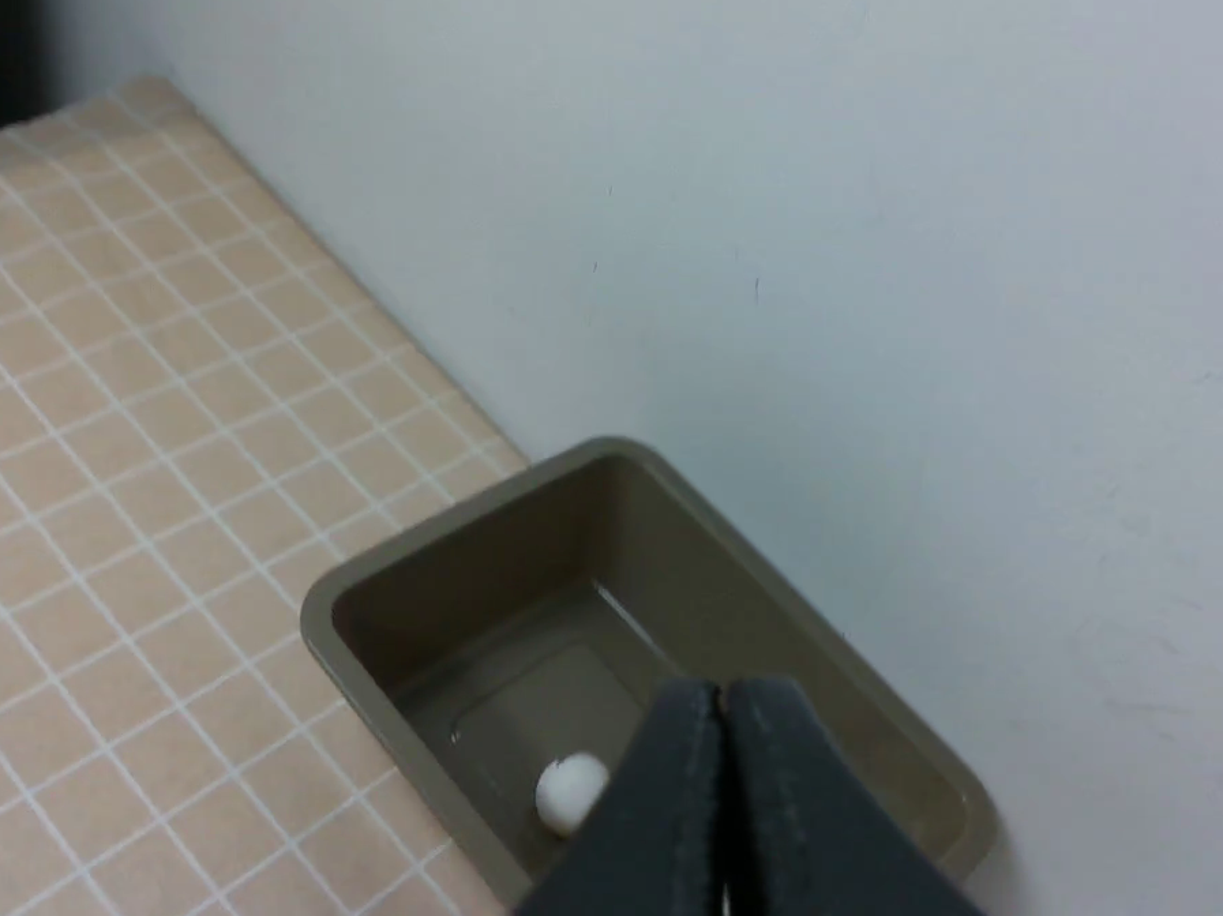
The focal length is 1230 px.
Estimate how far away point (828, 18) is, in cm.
51.3
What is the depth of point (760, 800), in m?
0.09
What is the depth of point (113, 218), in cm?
84.8
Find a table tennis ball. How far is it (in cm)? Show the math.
Pixel: (576, 777)
Endpoints: (545, 824), (590, 754)
Span in pixels = sqrt((590 - 545)**2 + (824 - 754)**2) = 83 px
Physical span ~ 4.1 cm
Distance = focal length * physical span / span in pixels = 1230 * 4.1 / 83 = 60.8 cm
